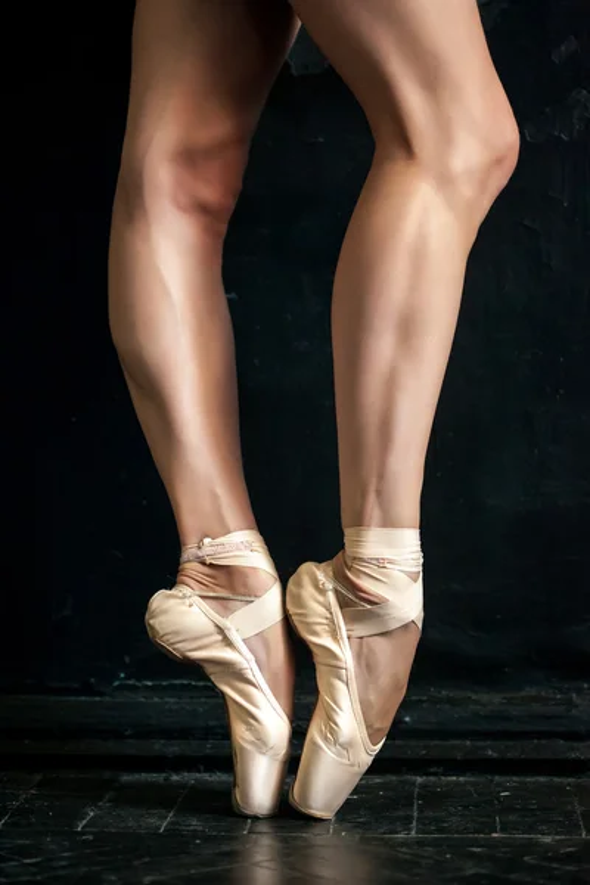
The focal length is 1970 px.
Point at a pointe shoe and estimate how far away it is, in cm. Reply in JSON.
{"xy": [233, 665], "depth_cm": 181.3}
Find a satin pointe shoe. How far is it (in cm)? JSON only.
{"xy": [334, 657], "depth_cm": 177.7}
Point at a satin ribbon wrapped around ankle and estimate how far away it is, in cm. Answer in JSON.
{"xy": [381, 580], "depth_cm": 175.5}
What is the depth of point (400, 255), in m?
1.735
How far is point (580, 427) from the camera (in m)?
2.126
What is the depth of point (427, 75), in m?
1.723
